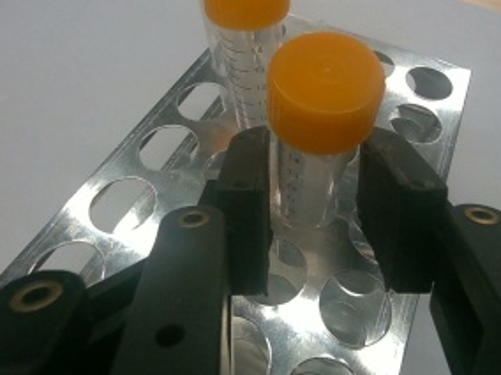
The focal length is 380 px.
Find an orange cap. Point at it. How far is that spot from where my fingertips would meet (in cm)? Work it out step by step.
Where the fingertips would meet: pixel (317, 193), depth ~ 11.2 cm
Orange cap: pixel (325, 76), depth ~ 6.4 cm
Forward = object depth - fingertip depth = 6.4 - 11.2 = -4.8 cm
Right of the fingertips ~ -0.2 cm
Down from the fingertips ~ -2.3 cm
Total distance = sqrt(forward**2 + right**2 + down**2) = sqrt((-4.8)**2 + (-0.2)**2 + (-2.3)**2) = 5.3 cm
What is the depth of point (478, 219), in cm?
7.2
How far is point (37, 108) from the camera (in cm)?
22.2
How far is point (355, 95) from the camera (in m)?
0.060
